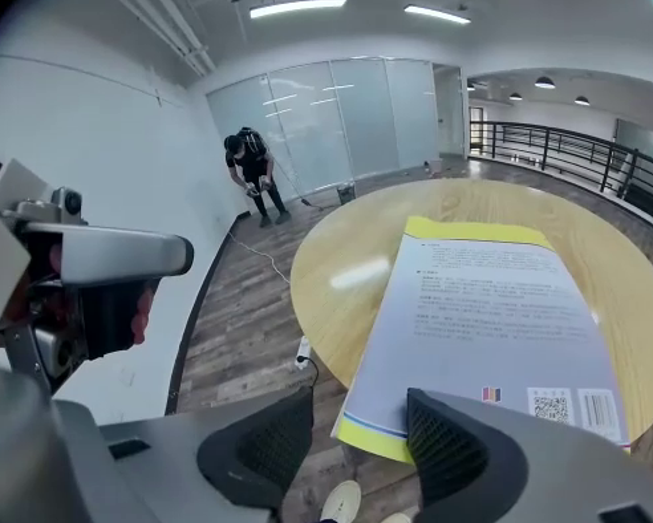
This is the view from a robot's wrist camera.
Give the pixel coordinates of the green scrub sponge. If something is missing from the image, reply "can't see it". can't see it
Range to the book near (493,317)? If something is missing from the image, reply "can't see it". approximately 0.4 feet
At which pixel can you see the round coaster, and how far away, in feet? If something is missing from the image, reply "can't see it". can't see it
Find the distance between the surface at (308,219) and the camera. approximately 9.1 feet
